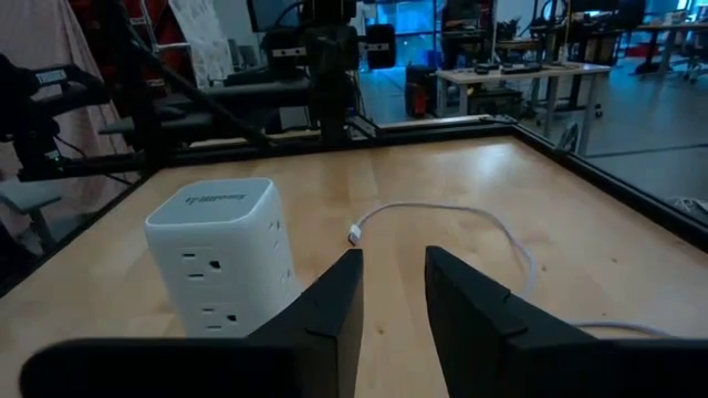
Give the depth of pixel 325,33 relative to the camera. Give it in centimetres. It's 51.4 centimetres away.
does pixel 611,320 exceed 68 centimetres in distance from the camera no
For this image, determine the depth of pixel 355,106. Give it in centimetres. I'd estimate 72.4 centimetres.
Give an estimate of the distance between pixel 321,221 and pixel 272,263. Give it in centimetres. Around 27.3 centimetres.
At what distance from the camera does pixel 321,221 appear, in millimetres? I'd estimate 474 millimetres.
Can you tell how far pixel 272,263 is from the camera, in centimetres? That's 20.0 centimetres.
